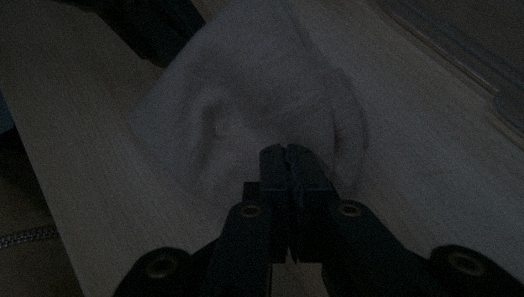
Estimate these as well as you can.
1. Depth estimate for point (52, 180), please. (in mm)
140 mm
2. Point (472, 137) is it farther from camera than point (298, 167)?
Yes
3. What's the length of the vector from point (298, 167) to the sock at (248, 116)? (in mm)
30 mm
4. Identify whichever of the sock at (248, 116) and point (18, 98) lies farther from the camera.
Point (18, 98)
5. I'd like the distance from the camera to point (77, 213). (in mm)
132 mm
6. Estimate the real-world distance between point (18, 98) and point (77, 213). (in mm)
88 mm
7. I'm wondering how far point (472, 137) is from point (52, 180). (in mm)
203 mm
